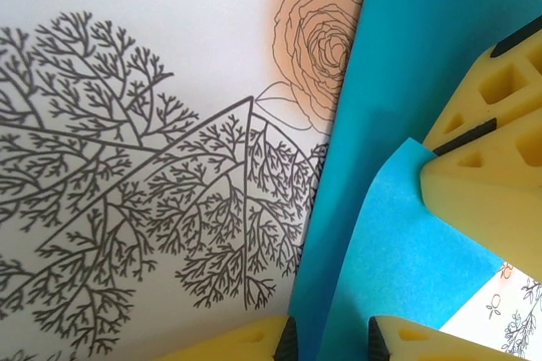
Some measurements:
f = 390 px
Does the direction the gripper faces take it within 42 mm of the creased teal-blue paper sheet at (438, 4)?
No
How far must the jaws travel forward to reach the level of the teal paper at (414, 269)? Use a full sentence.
The approach depth from the fingertips to the teal paper at (414, 269) is about 20 mm.
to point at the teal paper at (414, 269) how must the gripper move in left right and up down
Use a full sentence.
Lining the jaws up with the teal paper at (414, 269) requires a translation of 23 mm to the right and 4 mm up.
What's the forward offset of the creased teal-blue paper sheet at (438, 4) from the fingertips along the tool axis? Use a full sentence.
The fingertips would come level with the creased teal-blue paper sheet at (438, 4) after a forward move of 66 mm.
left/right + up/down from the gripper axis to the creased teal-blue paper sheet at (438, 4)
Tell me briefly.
You'd move 33 mm to the right and 71 mm up.
